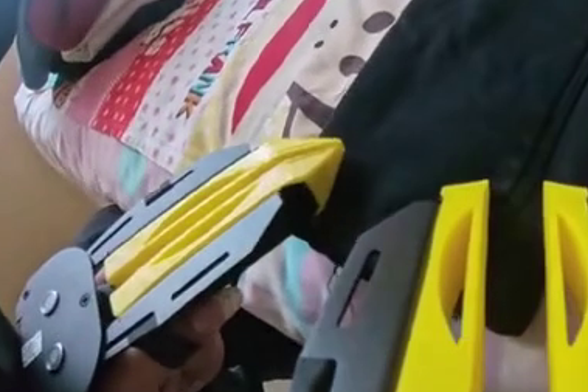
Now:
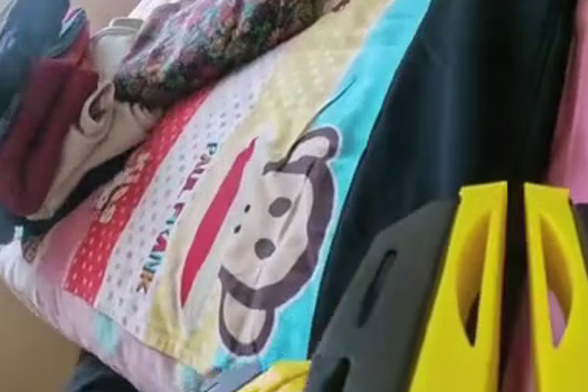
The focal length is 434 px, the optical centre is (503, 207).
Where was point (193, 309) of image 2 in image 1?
[247, 132]
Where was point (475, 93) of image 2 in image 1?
out of view
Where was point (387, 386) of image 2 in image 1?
on the gripper
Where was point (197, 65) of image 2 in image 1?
out of view
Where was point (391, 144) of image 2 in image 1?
out of view
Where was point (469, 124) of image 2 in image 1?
out of view
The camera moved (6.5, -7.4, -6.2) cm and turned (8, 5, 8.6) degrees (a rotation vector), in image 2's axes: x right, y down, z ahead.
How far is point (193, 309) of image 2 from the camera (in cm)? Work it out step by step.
In image 1: (247, 132)
Lens distortion: too large to triangulate
Estimated depth: about 31.6 cm
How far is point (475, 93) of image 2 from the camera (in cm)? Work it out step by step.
In image 1: out of view, so can't triangulate
Estimated depth: about 35.4 cm
